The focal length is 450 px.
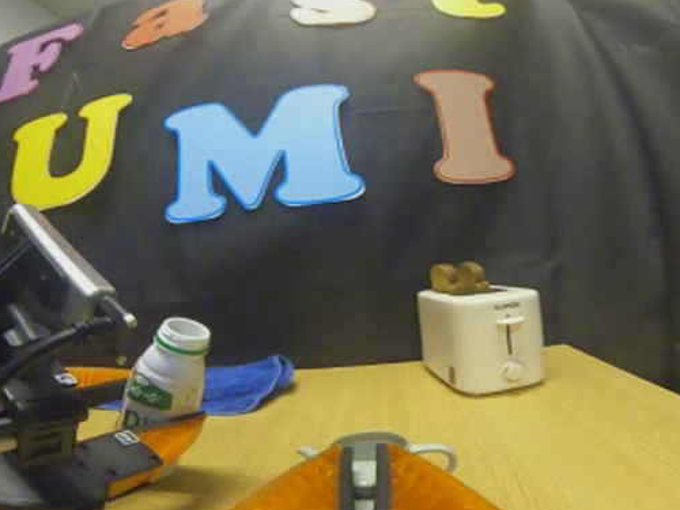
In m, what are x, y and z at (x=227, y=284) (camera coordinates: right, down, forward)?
(-0.210, 0.059, 0.821)

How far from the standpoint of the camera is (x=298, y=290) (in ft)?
2.66

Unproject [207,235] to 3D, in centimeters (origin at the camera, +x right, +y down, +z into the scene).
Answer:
(-25.0, -4.7, 82.7)

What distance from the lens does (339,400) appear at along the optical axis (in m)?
0.59

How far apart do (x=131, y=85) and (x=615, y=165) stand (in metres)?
1.01

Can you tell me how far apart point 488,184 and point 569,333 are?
1.165ft

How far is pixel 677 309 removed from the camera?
0.60m

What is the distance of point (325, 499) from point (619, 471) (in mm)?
319

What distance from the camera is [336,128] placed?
81.3 centimetres

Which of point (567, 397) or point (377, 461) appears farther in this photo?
point (567, 397)

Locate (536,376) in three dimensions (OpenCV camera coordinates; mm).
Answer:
(265, 172, 534)

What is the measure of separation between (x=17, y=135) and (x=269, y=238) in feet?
2.44

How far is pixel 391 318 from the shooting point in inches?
31.42

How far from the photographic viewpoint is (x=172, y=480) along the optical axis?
0.35 m

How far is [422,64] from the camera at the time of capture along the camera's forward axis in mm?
806

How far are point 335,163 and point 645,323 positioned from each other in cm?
65.0

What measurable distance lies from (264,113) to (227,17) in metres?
0.33

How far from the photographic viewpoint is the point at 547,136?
0.78 m

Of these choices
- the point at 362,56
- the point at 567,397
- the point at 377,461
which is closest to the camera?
the point at 377,461

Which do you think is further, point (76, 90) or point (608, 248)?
point (76, 90)

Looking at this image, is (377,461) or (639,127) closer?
(377,461)

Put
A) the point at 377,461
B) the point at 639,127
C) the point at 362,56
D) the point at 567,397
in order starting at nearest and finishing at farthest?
the point at 377,461 < the point at 567,397 < the point at 639,127 < the point at 362,56

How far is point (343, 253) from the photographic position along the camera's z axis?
806mm
